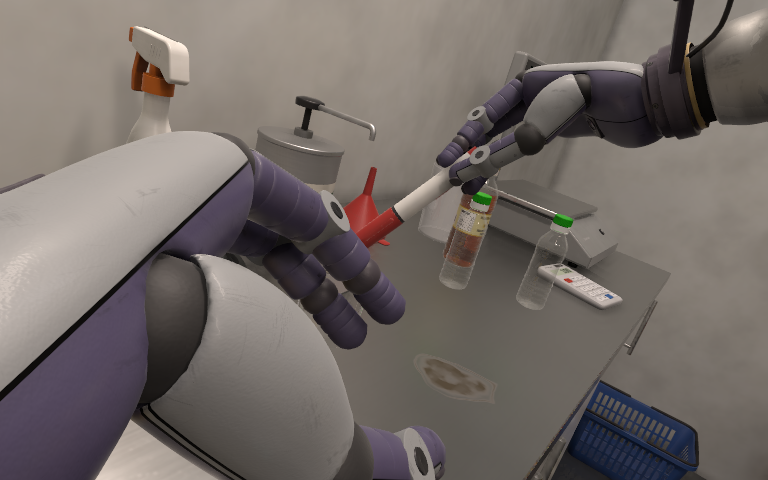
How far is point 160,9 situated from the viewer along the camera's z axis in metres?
0.643

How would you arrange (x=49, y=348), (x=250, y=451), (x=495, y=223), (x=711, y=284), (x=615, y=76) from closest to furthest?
(x=49, y=348) → (x=250, y=451) → (x=615, y=76) → (x=495, y=223) → (x=711, y=284)

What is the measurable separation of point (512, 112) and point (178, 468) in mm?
390

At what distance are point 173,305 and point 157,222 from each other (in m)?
0.015

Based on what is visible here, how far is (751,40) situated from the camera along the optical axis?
293mm

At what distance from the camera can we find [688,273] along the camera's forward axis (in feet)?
6.661

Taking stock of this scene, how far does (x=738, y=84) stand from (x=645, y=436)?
2.323m

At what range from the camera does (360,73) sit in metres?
0.988

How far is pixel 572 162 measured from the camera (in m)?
2.245

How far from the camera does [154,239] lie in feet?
0.262

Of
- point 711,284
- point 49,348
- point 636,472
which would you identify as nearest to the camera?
point 49,348

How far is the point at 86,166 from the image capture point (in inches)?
3.41

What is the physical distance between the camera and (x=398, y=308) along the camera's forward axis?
19.5 cm

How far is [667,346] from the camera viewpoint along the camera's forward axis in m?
2.105

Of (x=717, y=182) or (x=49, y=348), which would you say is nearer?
(x=49, y=348)

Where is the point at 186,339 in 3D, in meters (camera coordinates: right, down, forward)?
(-0.030, 0.015, 0.077)

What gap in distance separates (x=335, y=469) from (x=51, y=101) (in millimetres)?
657

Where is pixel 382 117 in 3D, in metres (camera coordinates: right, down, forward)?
(-0.003, -0.271, 1.103)

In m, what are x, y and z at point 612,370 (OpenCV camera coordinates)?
(1.029, 0.588, 2.246)

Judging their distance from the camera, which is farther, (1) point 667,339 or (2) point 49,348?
(1) point 667,339

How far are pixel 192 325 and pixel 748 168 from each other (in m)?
2.299

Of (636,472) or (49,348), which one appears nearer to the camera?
(49,348)
